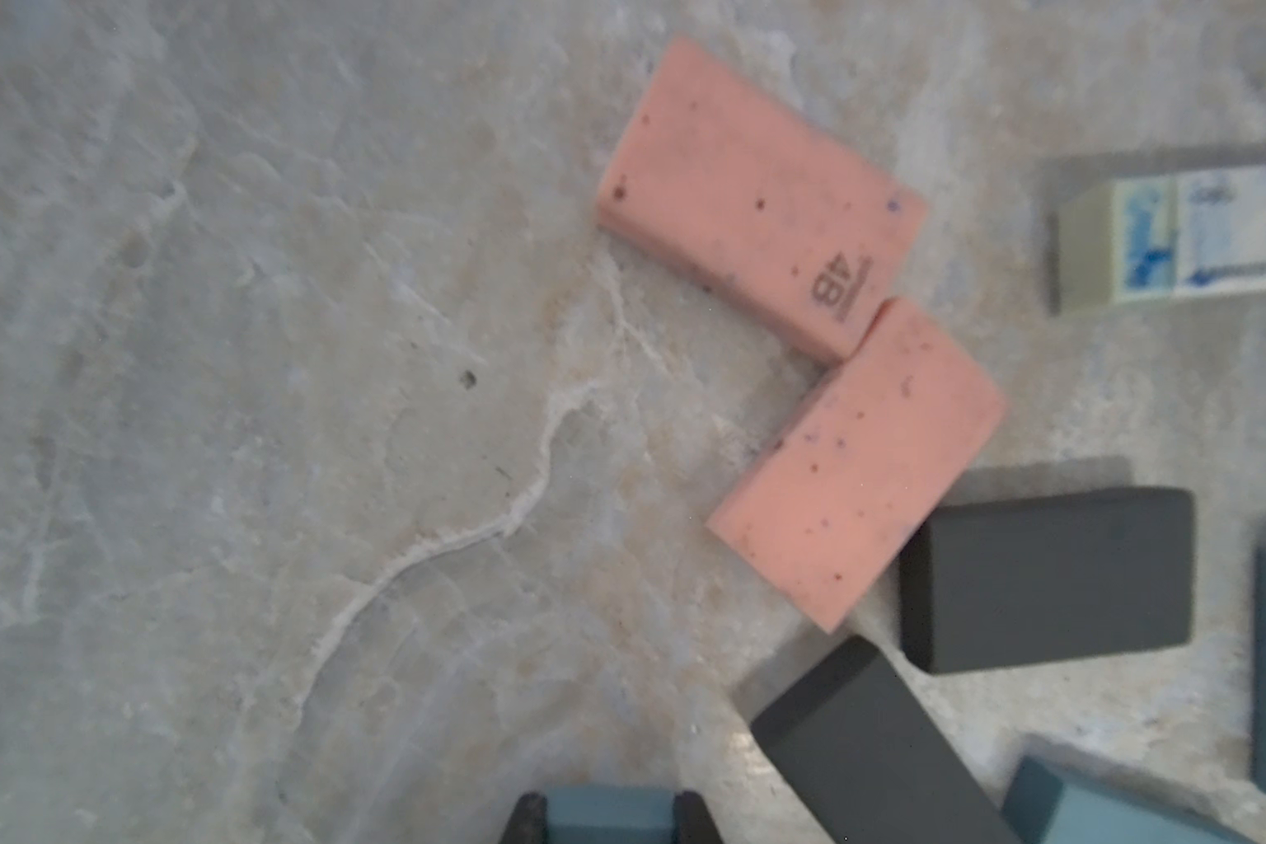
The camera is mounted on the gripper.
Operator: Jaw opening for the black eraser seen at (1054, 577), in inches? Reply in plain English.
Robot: From the image, the width of the black eraser seen at (1054, 577) is estimated at 1.0 inches.
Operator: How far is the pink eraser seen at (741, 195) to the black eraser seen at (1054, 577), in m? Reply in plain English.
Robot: A straight line from the pink eraser seen at (741, 195) to the black eraser seen at (1054, 577) would be 0.074 metres long.
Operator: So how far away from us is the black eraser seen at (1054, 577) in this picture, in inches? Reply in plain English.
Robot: The black eraser seen at (1054, 577) lies at roughly 3.4 inches from the camera.
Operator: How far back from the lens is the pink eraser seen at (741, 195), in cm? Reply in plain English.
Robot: The depth of the pink eraser seen at (741, 195) is 7.9 centimetres.
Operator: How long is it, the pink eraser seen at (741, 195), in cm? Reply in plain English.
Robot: Judging from the image, the pink eraser seen at (741, 195) is about 4.3 centimetres long.
